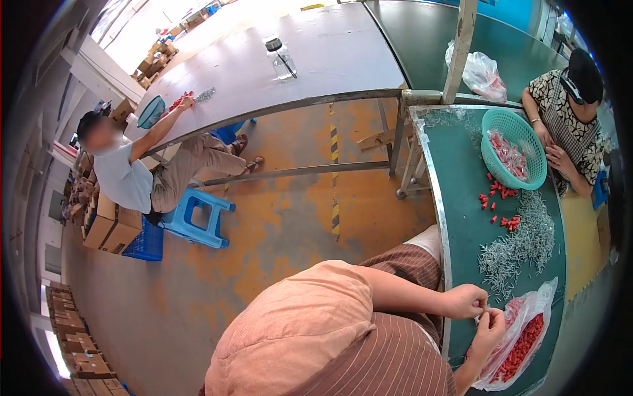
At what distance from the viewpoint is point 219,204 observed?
4.536ft

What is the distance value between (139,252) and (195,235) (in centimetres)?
105.3

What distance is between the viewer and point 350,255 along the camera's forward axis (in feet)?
3.92

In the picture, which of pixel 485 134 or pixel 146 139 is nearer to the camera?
pixel 485 134

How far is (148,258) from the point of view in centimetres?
150.3

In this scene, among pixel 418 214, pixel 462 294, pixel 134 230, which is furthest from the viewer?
pixel 134 230

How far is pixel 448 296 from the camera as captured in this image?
288mm

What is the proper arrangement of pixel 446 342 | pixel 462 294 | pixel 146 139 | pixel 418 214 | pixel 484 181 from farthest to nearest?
pixel 418 214 > pixel 146 139 > pixel 484 181 > pixel 446 342 > pixel 462 294

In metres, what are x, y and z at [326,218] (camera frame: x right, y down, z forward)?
(0.075, 0.111, 1.323)

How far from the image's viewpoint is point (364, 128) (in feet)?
4.91

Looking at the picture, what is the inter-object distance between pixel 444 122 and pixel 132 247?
2523 mm

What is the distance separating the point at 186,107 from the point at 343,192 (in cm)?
113.5

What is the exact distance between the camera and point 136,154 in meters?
0.68

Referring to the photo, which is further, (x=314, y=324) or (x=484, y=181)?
(x=484, y=181)

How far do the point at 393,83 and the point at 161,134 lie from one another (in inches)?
41.60

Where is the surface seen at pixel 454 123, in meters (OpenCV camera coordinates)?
(0.473, -0.263, 0.529)

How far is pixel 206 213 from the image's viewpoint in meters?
1.66

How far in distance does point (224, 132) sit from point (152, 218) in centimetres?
97.6

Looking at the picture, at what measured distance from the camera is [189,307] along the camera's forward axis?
4.063ft

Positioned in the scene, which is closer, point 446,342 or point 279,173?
point 446,342

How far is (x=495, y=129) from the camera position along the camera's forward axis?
439mm

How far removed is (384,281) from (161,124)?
3.506 ft

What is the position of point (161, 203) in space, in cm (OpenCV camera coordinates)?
(-86.6, 1.3, 91.0)
